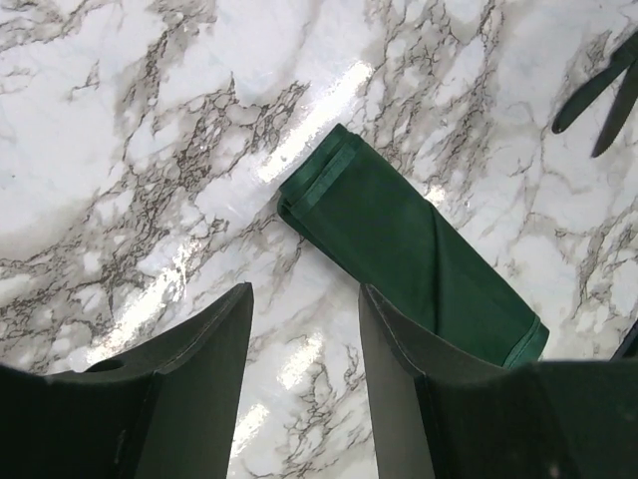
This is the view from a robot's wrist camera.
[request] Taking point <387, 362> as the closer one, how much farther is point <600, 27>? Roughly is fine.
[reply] 28 centimeters.
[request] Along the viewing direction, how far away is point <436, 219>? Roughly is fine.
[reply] 31 centimeters.
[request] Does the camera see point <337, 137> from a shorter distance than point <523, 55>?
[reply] Yes.
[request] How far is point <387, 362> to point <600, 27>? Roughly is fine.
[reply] 44 centimeters.
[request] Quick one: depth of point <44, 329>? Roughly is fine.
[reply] 26 centimeters.
